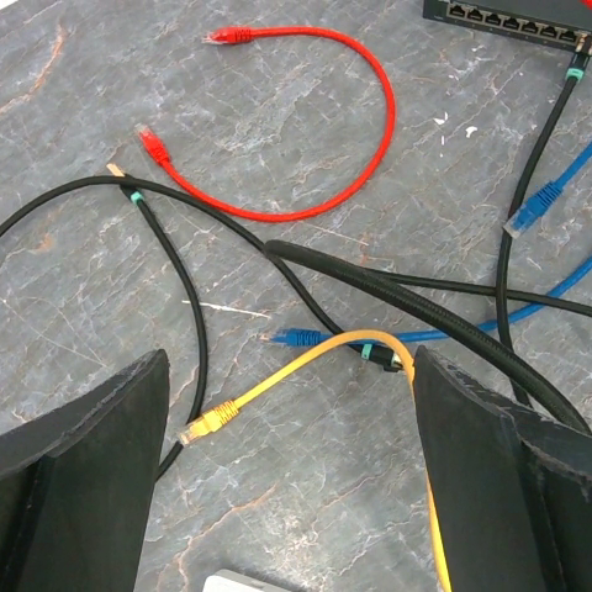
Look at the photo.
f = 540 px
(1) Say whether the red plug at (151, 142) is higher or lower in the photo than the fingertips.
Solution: higher
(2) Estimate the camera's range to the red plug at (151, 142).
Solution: roughly 17.2 in
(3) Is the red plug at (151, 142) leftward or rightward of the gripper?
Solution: left
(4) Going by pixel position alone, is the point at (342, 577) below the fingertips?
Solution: yes
